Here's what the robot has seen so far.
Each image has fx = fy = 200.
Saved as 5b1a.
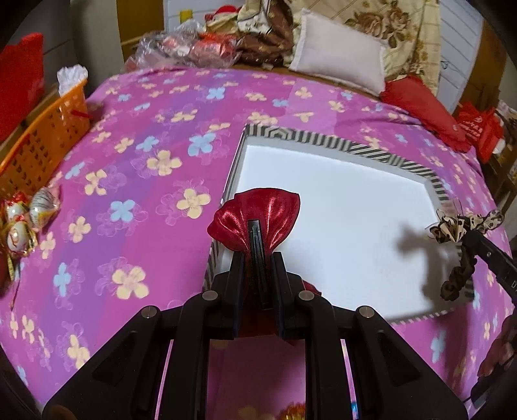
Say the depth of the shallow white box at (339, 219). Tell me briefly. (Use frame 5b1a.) About 209 mm.
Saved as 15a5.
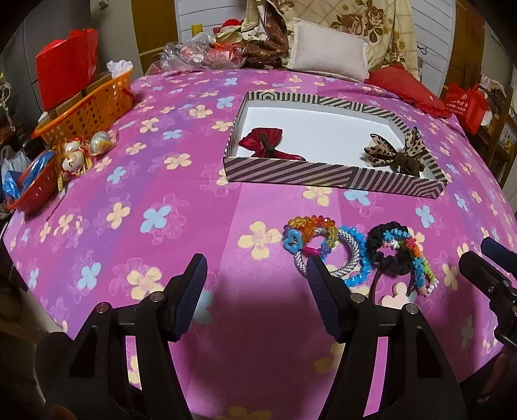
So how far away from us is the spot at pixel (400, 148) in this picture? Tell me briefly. Close to 297 mm.
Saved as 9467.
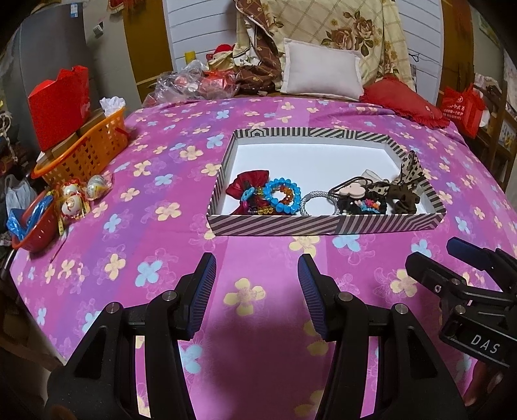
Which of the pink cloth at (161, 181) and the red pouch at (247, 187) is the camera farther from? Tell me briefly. Looks like the pink cloth.
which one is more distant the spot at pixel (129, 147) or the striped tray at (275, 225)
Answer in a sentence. It's the spot at pixel (129, 147).
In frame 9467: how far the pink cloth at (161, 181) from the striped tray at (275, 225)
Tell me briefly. Around 235 mm.
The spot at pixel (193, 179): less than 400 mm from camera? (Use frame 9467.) yes
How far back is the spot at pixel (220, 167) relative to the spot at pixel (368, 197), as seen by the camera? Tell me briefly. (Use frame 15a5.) 35 mm, approximately.
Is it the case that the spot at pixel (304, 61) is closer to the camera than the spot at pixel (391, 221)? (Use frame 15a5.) no
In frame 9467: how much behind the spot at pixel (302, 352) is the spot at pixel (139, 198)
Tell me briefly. Roughly 164 mm farther from the camera.
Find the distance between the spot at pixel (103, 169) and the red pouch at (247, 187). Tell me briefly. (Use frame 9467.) Looks like 432 mm.
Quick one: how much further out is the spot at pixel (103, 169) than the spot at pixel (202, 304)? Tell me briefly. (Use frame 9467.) Around 323 mm deeper.
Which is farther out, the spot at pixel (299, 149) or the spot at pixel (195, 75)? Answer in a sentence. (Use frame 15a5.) I'd go with the spot at pixel (195, 75).
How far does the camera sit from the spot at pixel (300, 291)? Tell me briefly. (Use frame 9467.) 184 mm or so.
